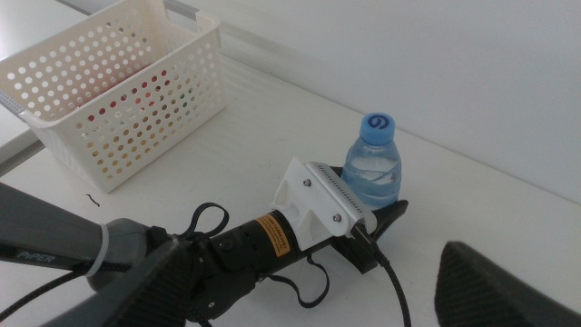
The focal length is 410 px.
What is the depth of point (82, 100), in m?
0.646
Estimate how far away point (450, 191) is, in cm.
53.8
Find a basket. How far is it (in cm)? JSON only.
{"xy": [122, 112], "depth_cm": 49.5}
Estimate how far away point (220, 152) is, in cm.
60.2
